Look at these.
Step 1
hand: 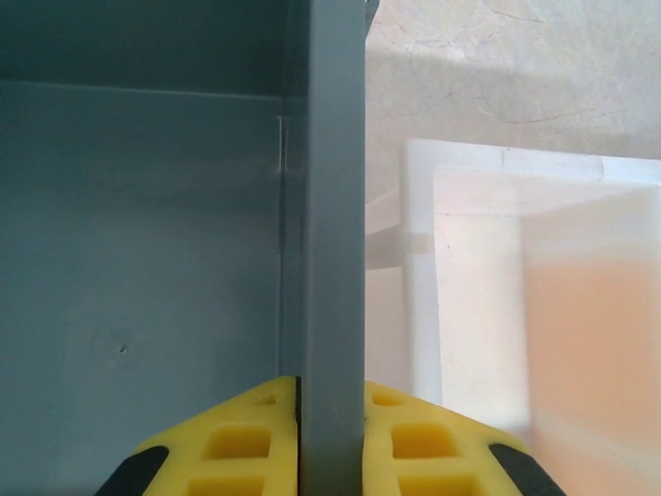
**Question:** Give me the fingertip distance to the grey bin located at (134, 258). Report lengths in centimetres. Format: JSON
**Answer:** {"result_cm": 11.5}

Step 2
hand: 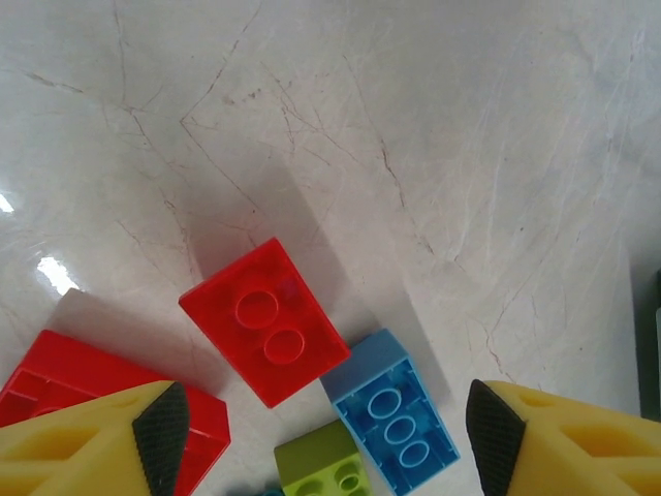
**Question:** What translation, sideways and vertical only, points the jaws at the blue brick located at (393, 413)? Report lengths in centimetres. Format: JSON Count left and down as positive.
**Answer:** {"left_cm": -2.5, "down_cm": 4.7}

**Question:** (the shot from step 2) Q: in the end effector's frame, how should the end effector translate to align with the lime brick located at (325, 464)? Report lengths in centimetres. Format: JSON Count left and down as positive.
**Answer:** {"left_cm": 0.0, "down_cm": 6.7}

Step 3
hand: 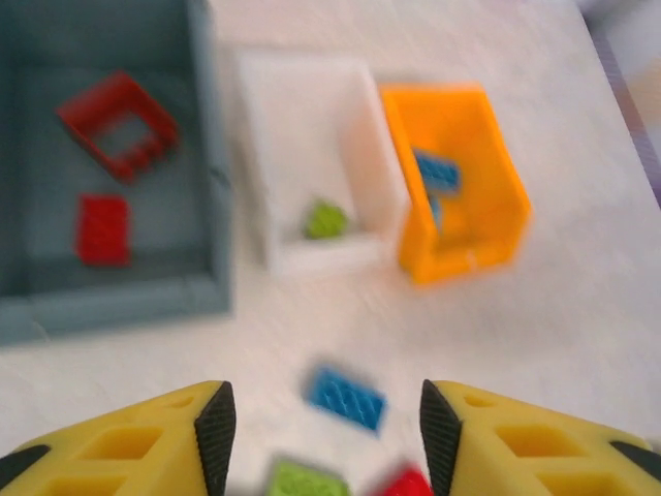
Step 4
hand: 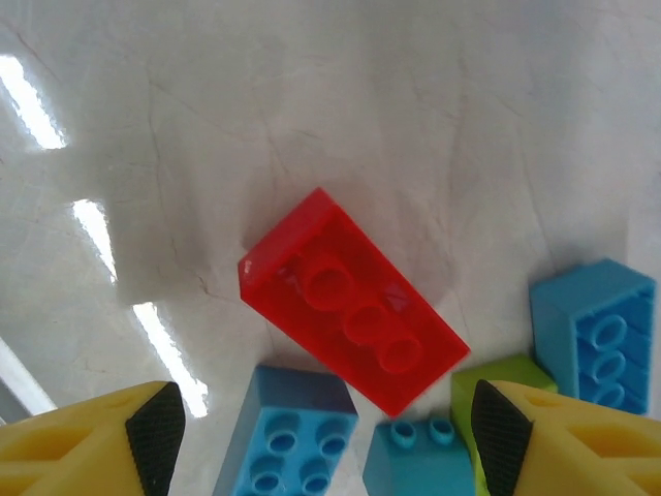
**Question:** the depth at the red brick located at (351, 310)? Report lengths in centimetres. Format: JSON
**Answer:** {"result_cm": 10.6}

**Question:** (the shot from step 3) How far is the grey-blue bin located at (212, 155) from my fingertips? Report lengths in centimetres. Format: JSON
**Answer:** {"result_cm": 19.7}

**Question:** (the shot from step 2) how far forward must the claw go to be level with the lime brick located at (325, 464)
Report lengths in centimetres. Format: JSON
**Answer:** {"result_cm": 3.3}

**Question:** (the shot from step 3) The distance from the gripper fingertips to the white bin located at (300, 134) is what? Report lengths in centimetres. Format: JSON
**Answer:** {"result_cm": 35.3}

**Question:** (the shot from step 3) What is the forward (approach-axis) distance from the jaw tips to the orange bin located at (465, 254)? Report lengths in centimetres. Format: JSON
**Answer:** {"result_cm": 27.4}

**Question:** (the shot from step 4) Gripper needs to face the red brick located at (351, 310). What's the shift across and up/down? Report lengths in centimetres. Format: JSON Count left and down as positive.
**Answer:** {"left_cm": -0.6, "down_cm": -1.2}

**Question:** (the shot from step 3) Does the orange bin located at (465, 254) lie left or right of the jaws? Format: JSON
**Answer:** {"result": "right"}

